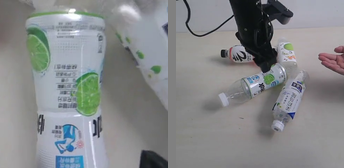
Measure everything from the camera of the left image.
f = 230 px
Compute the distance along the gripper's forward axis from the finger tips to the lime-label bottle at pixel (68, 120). Close to 0.071 m.
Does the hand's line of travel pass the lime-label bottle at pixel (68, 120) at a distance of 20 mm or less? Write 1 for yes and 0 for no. 1
